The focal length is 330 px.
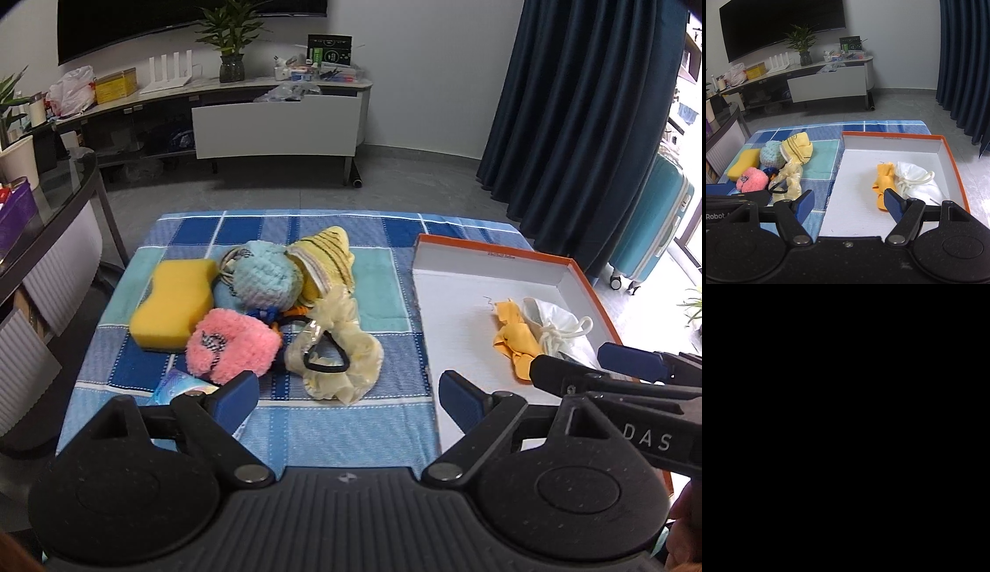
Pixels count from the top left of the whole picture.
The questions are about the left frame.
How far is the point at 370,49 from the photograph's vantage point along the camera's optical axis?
1.10 meters

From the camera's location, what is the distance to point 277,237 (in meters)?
0.39

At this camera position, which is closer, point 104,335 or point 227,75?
point 104,335

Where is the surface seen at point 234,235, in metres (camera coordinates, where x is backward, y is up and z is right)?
(-0.382, 0.081, -0.143)

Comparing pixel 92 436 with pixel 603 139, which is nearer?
pixel 92 436

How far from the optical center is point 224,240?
0.37 m

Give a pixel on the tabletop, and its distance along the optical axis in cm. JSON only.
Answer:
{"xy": [396, 317], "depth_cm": 31.1}

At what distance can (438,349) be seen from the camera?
28.7 cm

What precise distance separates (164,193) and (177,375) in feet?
3.99

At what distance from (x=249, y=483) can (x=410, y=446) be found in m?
0.19

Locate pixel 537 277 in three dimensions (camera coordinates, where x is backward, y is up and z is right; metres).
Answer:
(-0.364, 0.031, 0.233)

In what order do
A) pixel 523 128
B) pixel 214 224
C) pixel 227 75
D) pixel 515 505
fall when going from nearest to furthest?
pixel 515 505, pixel 214 224, pixel 227 75, pixel 523 128

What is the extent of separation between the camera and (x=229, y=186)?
1.19m

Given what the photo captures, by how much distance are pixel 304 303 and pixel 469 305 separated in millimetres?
170

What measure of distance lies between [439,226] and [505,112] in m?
1.15

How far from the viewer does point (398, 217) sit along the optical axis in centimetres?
44.1

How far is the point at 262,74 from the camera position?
1069 millimetres

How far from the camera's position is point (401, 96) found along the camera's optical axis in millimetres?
1274
